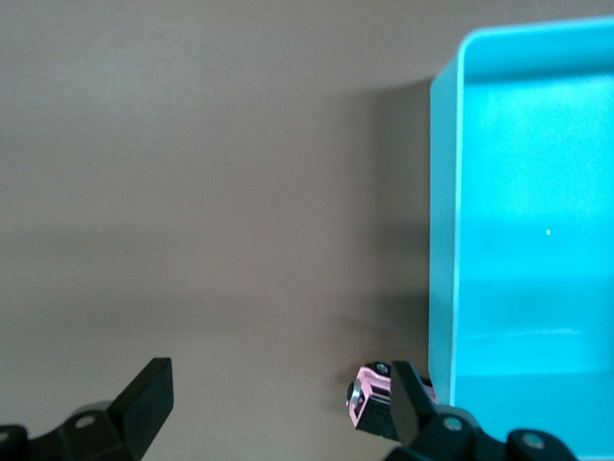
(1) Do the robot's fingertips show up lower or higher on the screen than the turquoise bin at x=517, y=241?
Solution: lower
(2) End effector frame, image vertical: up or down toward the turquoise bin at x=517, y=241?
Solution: up
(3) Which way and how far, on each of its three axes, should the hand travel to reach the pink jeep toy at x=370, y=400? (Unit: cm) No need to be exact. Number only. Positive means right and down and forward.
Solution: +7, +10, +15
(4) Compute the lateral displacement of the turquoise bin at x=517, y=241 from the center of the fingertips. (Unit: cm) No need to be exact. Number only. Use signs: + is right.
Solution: +20
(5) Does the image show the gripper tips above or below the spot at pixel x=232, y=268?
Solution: below
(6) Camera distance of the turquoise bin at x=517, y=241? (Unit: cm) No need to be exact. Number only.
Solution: 34
